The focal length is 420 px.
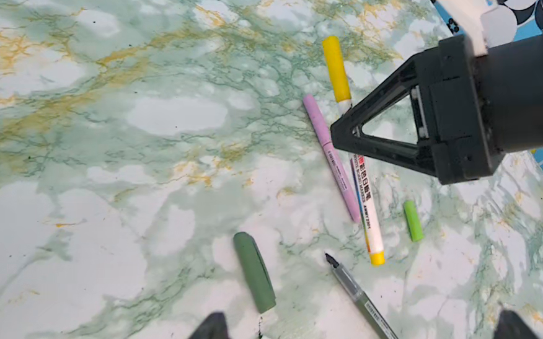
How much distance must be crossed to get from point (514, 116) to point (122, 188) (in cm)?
27.4

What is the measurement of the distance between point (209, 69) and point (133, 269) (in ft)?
0.614

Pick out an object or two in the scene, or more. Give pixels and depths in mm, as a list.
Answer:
- white pen (366,206): 279 mm

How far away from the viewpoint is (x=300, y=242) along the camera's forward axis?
0.381 meters

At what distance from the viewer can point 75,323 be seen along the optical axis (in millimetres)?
296

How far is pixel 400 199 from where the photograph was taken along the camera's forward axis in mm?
455

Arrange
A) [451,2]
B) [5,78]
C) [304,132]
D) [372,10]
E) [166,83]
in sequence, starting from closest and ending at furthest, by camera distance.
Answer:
[451,2]
[5,78]
[166,83]
[304,132]
[372,10]

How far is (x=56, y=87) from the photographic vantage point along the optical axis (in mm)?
353

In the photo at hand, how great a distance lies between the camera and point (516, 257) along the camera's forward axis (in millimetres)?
494

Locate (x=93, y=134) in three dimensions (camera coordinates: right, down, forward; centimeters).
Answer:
(-12.8, -3.0, 34.9)

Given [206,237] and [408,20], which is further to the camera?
[408,20]

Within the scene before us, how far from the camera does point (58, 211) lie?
31.8 cm

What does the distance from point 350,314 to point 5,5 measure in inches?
14.34

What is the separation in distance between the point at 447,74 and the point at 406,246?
0.907 feet

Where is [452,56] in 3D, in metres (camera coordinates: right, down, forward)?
(0.087, -0.050, 0.181)

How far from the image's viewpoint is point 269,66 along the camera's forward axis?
460 mm

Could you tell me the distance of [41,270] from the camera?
0.988ft

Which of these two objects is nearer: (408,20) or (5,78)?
(5,78)
